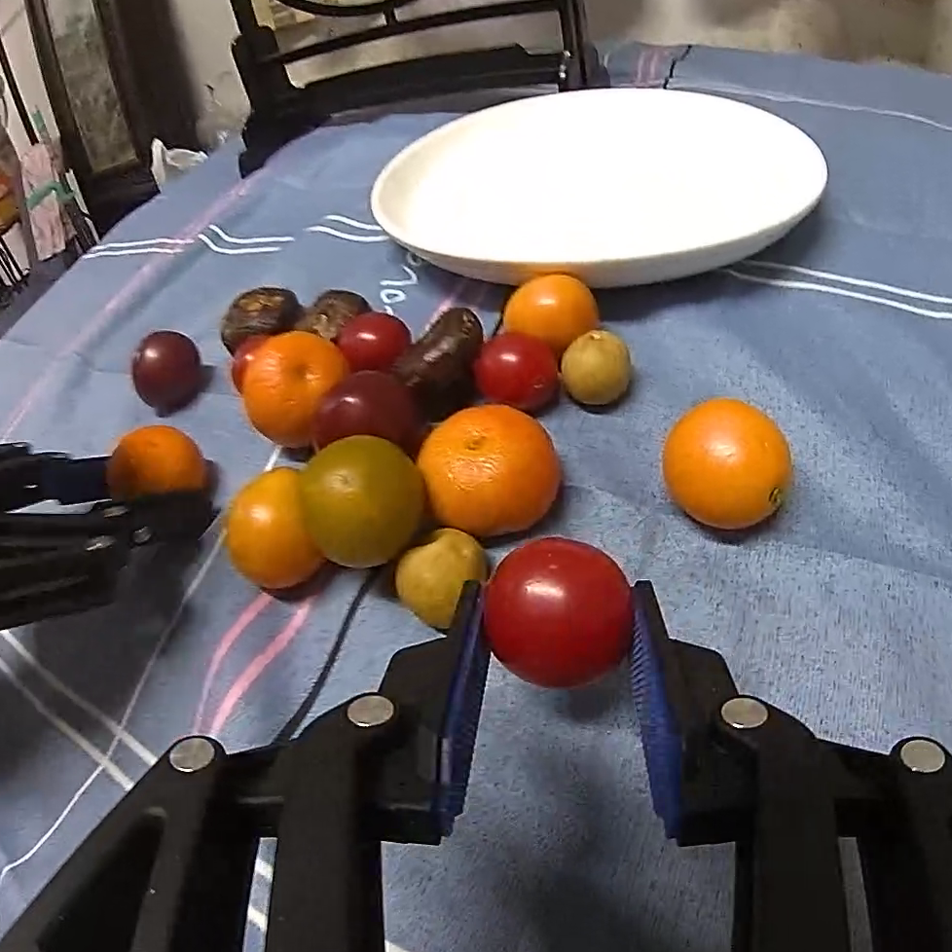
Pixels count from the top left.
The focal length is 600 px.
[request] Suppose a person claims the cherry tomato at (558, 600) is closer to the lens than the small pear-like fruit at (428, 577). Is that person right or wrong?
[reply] right
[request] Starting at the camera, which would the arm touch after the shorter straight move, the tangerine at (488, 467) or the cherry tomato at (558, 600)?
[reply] the cherry tomato
